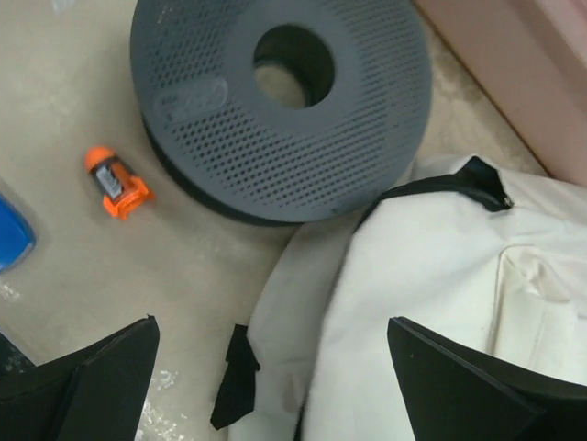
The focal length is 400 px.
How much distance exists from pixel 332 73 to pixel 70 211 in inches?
7.97

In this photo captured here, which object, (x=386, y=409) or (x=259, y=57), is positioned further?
(x=259, y=57)

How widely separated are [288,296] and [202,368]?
0.279ft

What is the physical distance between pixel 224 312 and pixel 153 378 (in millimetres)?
67

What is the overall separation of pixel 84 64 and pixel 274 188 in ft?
0.550

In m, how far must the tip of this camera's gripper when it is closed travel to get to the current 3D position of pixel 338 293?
0.061

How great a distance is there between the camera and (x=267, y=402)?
259mm

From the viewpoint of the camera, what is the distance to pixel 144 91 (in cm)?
22.5

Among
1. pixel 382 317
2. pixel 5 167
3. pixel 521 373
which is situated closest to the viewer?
pixel 521 373

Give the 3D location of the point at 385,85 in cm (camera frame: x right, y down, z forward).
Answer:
(6.2, -9.1, 27.2)

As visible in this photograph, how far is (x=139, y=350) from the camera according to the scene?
4.75 inches

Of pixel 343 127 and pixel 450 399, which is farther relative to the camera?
pixel 343 127

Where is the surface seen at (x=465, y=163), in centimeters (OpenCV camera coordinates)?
(11.4, -3.8, 26.9)

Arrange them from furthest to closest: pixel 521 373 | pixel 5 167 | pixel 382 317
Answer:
pixel 5 167 > pixel 382 317 > pixel 521 373

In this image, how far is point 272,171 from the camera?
24.5cm

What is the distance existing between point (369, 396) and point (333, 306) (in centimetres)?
6.4

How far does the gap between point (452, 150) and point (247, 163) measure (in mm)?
213

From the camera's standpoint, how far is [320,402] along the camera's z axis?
19.4 cm

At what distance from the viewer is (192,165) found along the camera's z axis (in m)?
0.230

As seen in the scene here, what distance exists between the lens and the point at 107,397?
3.82 inches

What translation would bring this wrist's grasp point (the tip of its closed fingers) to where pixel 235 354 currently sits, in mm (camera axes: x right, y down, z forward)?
(-33, 55, 128)

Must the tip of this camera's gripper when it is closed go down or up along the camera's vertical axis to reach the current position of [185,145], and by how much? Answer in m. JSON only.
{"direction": "up", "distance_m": 0.081}

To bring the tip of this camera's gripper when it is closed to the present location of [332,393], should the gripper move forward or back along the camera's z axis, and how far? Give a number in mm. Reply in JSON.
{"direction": "forward", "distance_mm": 55}

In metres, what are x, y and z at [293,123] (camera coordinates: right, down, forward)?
(-0.001, -0.061, 0.251)

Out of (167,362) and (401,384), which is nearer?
(401,384)

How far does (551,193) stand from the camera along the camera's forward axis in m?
0.347

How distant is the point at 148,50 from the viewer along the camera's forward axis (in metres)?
0.226
